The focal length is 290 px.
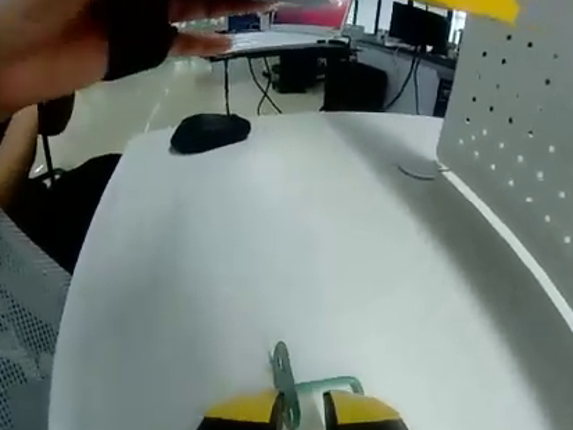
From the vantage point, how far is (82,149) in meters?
2.224

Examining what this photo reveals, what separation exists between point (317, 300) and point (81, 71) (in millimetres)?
178

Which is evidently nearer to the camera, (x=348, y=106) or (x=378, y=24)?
(x=348, y=106)

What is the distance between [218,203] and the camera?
255 mm

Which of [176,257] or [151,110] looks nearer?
[176,257]

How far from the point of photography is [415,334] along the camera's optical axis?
0.503 ft

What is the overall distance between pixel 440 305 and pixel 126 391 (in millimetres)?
201

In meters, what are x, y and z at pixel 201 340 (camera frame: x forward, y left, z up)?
(0.151, 0.049, -0.070)

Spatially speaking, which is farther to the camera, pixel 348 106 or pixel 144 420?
pixel 348 106

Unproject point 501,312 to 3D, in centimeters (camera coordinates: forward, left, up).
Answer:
(16.1, -15.5, -6.5)

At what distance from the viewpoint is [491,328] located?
15.2cm

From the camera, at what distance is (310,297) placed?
0.177m

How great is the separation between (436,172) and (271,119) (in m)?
0.242

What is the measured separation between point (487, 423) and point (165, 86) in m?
4.515

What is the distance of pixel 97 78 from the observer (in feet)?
0.335

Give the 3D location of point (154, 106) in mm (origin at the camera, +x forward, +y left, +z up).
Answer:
(3005, 1518, 1300)

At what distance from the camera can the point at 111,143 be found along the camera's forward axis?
7.375 feet

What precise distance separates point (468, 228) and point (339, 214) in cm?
12.3

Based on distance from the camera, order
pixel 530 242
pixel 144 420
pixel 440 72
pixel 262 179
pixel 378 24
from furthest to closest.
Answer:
pixel 378 24, pixel 440 72, pixel 262 179, pixel 530 242, pixel 144 420

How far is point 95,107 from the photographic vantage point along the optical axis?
3.322 metres

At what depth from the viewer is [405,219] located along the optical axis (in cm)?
24.0

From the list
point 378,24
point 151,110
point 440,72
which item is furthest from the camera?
point 378,24

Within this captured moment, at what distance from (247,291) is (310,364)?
6.2 cm
